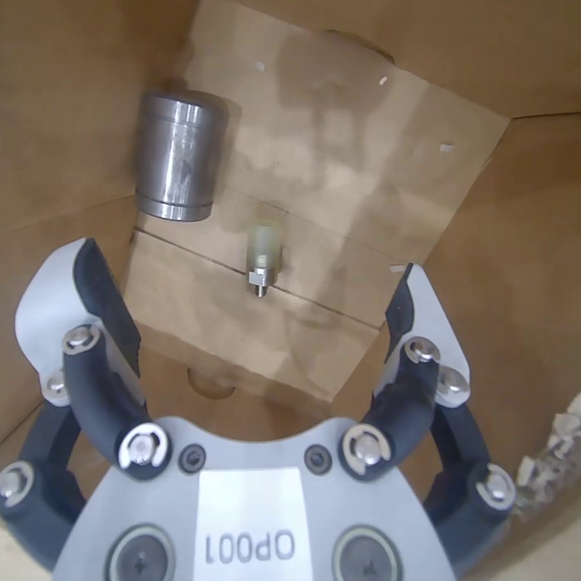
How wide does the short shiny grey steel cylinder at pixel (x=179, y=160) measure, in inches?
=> Around 2.1 inches across.
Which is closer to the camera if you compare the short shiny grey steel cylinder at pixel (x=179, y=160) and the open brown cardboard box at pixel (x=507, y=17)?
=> That's the open brown cardboard box.
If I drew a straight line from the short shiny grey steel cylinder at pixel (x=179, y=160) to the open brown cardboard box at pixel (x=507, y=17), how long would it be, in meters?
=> Around 0.160 meters, point to point.
